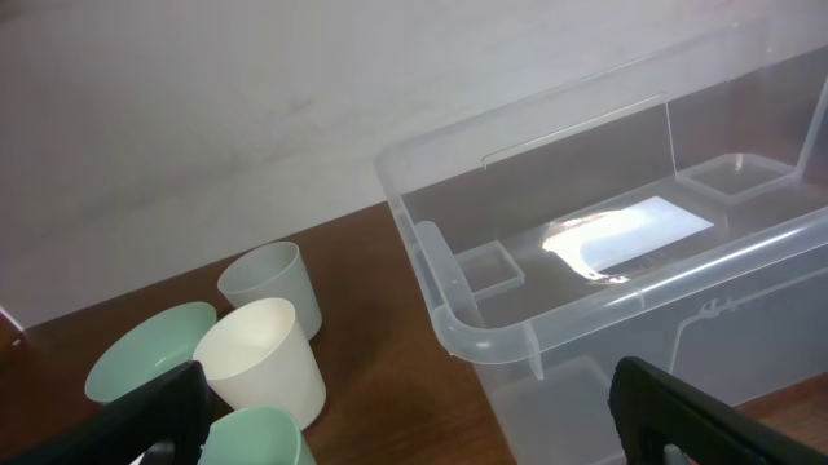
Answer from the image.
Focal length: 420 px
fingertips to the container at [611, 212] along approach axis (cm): 32.4
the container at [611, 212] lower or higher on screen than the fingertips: higher
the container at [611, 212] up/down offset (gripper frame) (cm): down 9.7
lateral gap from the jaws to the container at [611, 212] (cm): right 20.0
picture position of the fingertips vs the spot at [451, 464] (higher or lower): higher
